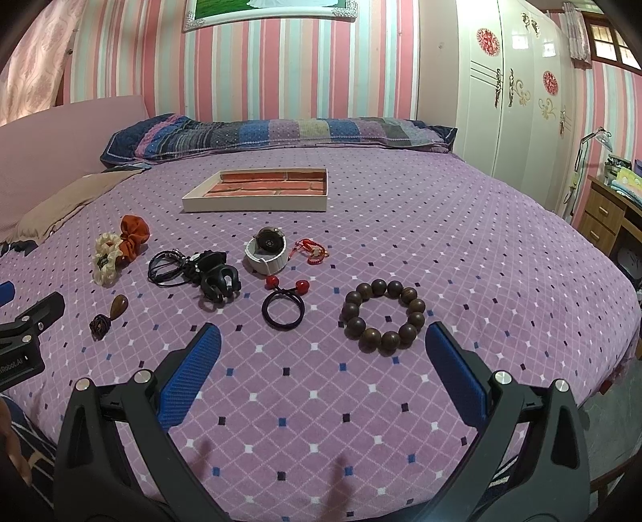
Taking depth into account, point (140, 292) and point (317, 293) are 0.249 m apart.
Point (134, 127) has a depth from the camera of 1.176 m.
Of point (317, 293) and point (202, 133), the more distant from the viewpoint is point (202, 133).
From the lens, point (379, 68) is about 1.524 m away.
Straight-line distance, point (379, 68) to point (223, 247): 1.968 m.
